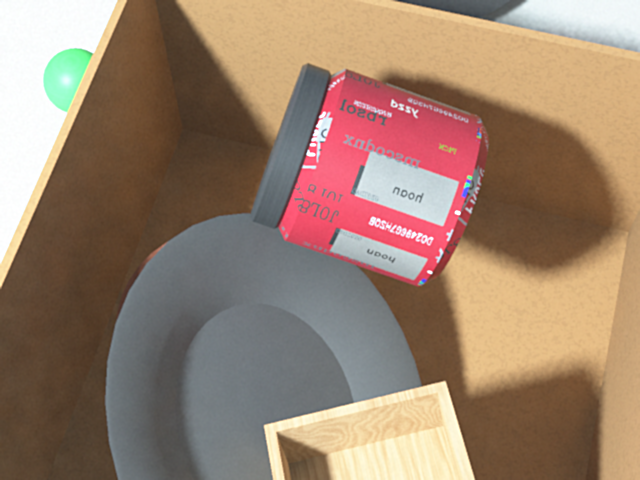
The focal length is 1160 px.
| the jar seen at (372,174)/the spot at (98,415) closer to camera | the jar seen at (372,174) |
| the spot at (146,224) range from camera | 72.5 cm |
| range to the spot at (307,162) | 52.8 cm |
